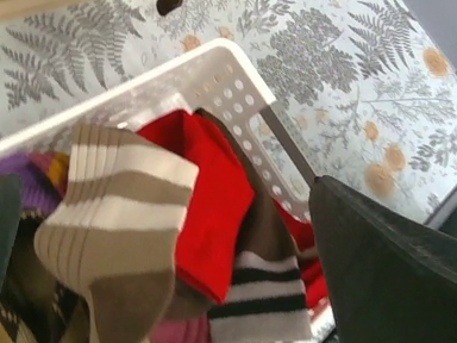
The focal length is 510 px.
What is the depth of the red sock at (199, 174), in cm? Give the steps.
Real size ~ 12.0 cm
Edges: (182, 110), (229, 286)
Size in pixels = sqrt((229 - 182)**2 + (286 - 110)**2) = 182 px
Distance from the camera = focal length * real size / size in pixels = 510 * 12.0 / 182 = 33.6 cm
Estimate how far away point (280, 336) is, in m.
0.324
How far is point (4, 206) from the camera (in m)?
0.134
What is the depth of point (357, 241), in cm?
11.3
